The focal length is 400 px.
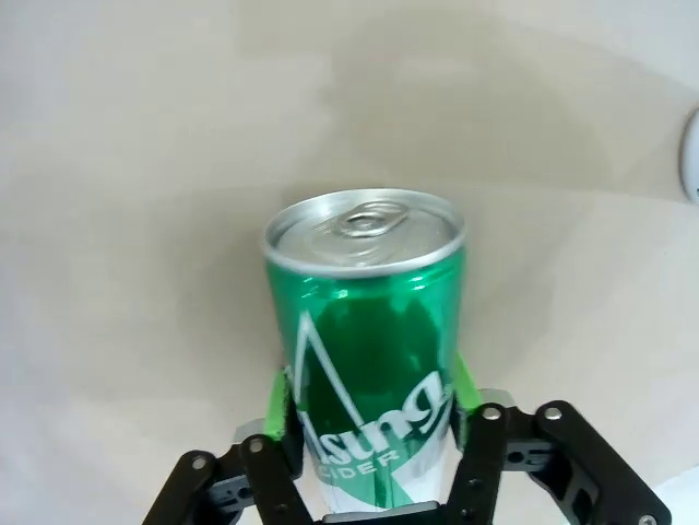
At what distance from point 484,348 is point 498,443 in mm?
77

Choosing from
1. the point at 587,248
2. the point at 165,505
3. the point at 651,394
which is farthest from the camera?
the point at 651,394

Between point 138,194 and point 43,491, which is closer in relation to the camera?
point 138,194

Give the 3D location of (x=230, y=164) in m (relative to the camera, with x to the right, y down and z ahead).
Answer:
(-0.037, -0.032, 0.117)

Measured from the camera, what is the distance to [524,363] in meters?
0.17

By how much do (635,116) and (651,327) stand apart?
11.9 centimetres

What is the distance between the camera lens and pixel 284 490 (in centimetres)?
8.3

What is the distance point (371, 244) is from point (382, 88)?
0.161 ft

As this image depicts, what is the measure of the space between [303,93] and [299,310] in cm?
6.3

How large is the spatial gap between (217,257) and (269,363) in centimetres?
5.0

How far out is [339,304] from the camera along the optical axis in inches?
3.62

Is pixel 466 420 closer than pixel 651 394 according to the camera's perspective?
Yes

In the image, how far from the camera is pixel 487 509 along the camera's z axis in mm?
71

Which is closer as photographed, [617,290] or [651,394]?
[617,290]

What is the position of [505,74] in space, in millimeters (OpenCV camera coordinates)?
(49, -61, 109)

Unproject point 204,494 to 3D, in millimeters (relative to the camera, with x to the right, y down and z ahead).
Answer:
(-37, 58, 86)

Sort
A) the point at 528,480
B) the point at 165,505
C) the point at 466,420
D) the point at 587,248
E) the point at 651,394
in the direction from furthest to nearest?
1. the point at 528,480
2. the point at 651,394
3. the point at 587,248
4. the point at 466,420
5. the point at 165,505

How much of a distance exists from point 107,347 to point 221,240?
77 mm

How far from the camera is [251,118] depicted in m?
0.11

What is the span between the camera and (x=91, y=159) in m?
0.11

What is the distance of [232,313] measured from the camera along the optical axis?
14.3 centimetres

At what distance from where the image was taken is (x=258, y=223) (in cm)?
12.7

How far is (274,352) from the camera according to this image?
15.3cm
